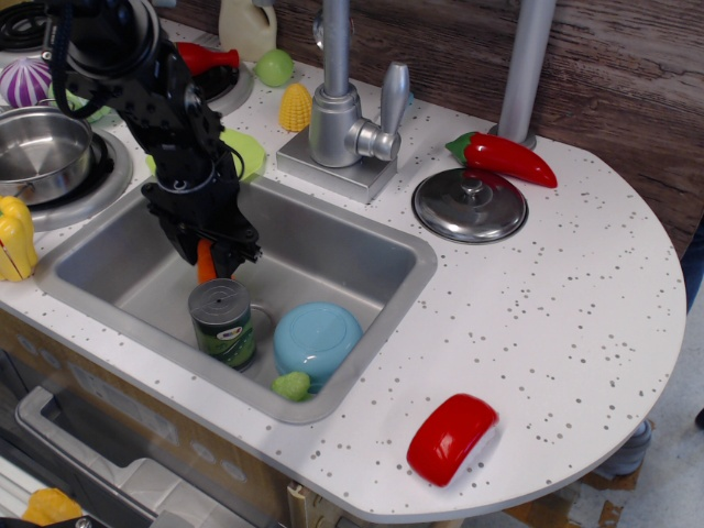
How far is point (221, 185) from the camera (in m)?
0.48
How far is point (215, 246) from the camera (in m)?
0.50
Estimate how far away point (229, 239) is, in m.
0.49
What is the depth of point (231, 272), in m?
0.52
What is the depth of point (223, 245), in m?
0.49
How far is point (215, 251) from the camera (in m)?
0.50
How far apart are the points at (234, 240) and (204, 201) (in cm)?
4.0
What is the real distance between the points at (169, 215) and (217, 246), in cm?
4.8
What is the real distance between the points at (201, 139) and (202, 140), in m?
0.002
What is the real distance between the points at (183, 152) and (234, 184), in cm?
7.6
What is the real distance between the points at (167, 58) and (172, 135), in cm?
6.8
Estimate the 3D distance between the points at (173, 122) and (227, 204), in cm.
11.4
